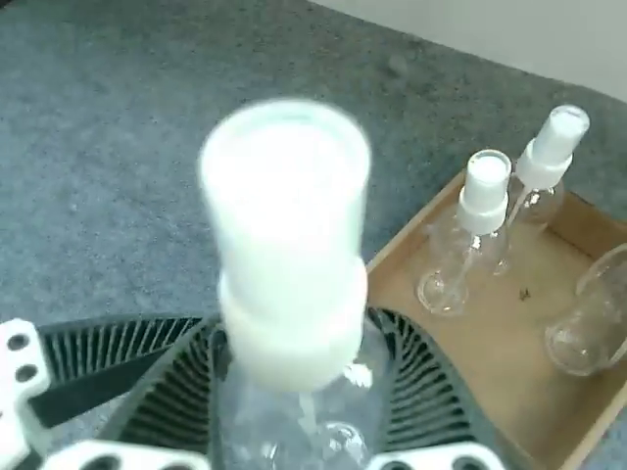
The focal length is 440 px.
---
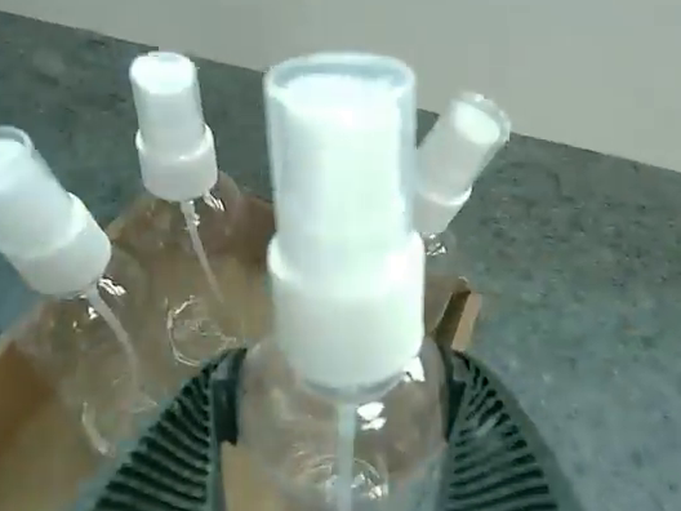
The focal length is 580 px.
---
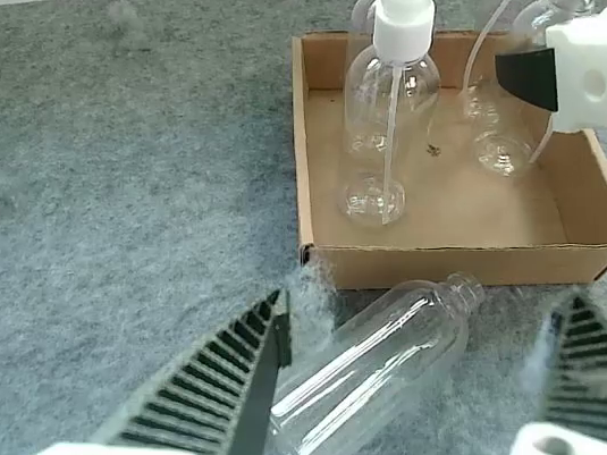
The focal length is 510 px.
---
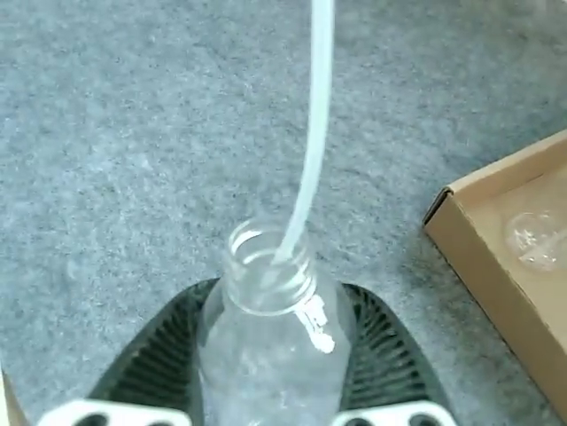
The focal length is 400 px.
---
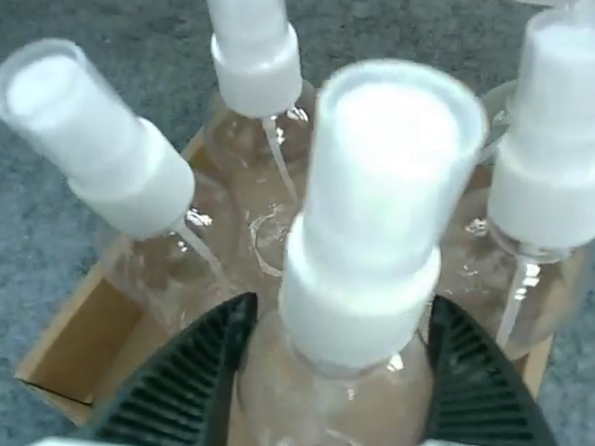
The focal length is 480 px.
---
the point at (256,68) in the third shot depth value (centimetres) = 35.2
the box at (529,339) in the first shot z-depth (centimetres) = 29.3
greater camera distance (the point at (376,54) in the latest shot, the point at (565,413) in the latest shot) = point at (376,54) in the latest shot
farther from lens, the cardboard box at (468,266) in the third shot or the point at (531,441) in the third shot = cardboard box at (468,266) in the third shot
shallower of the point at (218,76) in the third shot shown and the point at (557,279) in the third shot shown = point at (557,279) in the third shot shown
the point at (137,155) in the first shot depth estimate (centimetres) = 39.9
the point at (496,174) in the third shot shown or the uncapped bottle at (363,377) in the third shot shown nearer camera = uncapped bottle at (363,377) in the third shot shown
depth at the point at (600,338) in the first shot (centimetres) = 28.9
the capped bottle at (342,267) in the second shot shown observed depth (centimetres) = 7.5
